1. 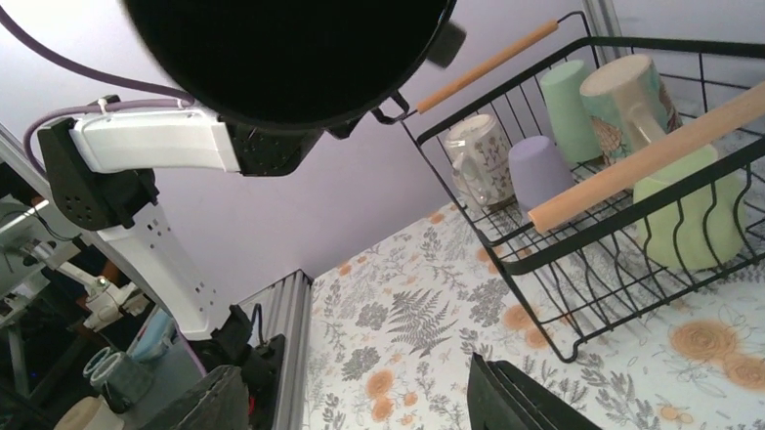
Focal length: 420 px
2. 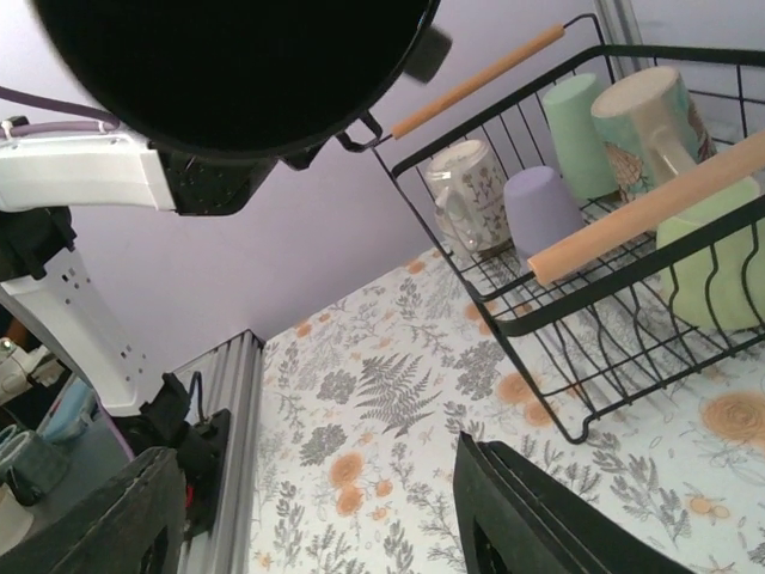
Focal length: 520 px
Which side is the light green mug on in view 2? right
